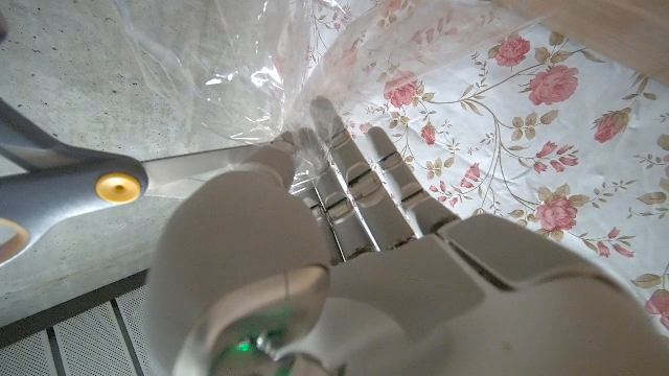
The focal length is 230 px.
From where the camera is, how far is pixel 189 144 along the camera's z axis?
39.05 inches

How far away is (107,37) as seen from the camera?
0.621 m

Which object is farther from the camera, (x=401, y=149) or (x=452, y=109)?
(x=401, y=149)

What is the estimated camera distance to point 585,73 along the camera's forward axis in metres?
0.382

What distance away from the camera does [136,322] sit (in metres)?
1.148

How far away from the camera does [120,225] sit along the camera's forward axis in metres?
1.026

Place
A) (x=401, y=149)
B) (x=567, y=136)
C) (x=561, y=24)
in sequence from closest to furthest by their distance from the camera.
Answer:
(x=561, y=24)
(x=567, y=136)
(x=401, y=149)

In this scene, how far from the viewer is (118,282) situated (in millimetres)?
1230

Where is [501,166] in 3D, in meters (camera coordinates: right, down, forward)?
(0.352, -0.051, 0.475)

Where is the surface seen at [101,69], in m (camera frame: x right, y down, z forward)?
(-0.640, -0.323, 0.656)

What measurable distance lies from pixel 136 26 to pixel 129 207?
0.679 meters

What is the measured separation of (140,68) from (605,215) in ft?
3.799

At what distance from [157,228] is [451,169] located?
1331 millimetres

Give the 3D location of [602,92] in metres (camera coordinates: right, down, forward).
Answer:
(0.439, -0.150, 0.373)

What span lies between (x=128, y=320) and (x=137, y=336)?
0.317 ft

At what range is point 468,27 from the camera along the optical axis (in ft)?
1.526

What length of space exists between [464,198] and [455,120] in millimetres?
164

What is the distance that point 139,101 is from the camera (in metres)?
0.768

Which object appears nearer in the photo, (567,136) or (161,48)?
(567,136)

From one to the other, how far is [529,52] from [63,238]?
151.7 centimetres

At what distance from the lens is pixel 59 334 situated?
1023mm

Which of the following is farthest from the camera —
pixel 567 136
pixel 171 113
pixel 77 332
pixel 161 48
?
pixel 77 332

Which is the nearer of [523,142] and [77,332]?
[523,142]
